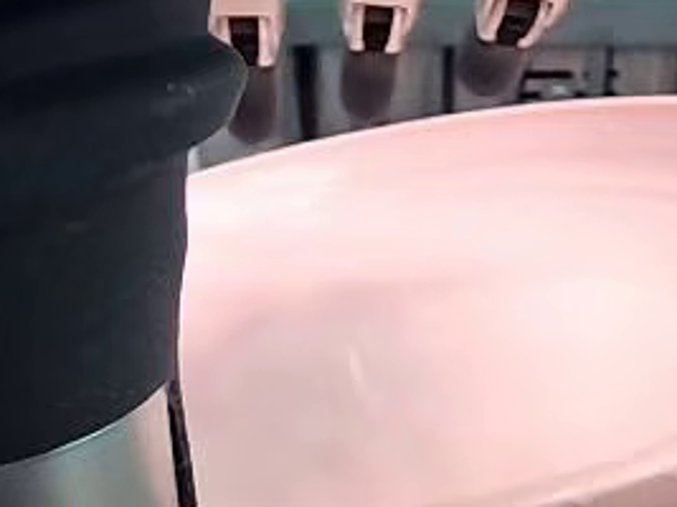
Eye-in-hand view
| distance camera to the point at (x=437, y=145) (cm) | 27.0 |
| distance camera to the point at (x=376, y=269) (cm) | 22.8 |
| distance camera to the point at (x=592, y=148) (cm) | 23.2 |
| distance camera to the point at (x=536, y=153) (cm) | 24.5 |
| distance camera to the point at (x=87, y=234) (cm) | 4.9 |
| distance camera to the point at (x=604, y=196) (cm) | 21.8 |
